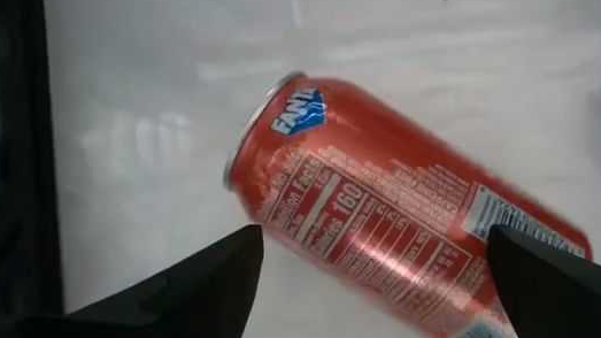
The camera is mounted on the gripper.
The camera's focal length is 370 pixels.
Q1. Say how far the tool tip is from the red fanta can.
A1. Measured at the fingertips, my distance to the red fanta can is 0.4 inches.

Q2. Camera-to-dark frame strip range?
A2. In this image, the depth of the dark frame strip is roughly 7.0 inches.

Q3. How much left-right adjustment before the fingers are lined up with the dark frame strip?
A3. Measured left/right from the fingertips, the dark frame strip sits 6.8 inches to the left.

Q4. you need to point at the dark frame strip - up or down in your camera picture?
A4. For the fingers to point right at the dark frame strip, the wrist-cam view says move up.

